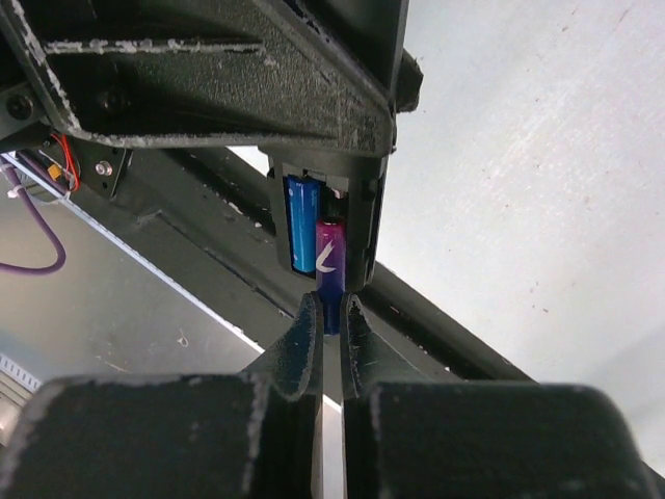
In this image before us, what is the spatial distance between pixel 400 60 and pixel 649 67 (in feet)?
0.734

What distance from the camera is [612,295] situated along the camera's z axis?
0.961 feet

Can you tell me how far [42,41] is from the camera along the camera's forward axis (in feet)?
0.300

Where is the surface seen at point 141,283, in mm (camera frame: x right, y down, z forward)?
(-212, 33, 439)

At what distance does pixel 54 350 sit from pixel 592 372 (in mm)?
640

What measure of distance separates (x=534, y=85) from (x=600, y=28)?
0.138ft

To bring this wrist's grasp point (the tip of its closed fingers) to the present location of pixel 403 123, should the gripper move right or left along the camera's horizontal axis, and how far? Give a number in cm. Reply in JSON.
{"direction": "right", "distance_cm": 4.8}

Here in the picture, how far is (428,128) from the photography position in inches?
11.11

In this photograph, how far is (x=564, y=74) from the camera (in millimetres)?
244

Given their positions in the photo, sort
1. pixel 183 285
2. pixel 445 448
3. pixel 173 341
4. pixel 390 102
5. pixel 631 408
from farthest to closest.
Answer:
pixel 173 341, pixel 183 285, pixel 631 408, pixel 390 102, pixel 445 448

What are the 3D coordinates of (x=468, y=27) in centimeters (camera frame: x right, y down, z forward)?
(8.1, -13.9, 24.9)

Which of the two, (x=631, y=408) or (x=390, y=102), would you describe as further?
(x=631, y=408)

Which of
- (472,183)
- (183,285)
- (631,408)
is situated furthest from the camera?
(183,285)

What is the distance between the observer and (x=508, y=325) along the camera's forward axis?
0.329 metres

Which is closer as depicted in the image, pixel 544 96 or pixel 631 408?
pixel 544 96

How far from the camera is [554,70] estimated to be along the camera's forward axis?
9.64 inches

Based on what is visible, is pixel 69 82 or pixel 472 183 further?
pixel 472 183

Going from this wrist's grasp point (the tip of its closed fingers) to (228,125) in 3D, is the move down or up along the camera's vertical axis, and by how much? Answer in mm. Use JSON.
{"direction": "up", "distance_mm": 50}

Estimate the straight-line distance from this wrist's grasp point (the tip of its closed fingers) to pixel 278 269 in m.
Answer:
0.230

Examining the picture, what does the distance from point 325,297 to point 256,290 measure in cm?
26.7

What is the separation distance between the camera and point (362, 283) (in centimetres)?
14.4

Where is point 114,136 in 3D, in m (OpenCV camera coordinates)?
(-0.058, -0.030, 0.105)

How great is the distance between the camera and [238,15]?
87 millimetres

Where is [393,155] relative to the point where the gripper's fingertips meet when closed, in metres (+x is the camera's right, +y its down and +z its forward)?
(0.043, -0.088, 0.149)

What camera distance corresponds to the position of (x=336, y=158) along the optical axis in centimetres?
11.0

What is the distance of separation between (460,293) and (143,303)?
34.0 cm

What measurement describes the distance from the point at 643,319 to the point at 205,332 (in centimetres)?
39.7
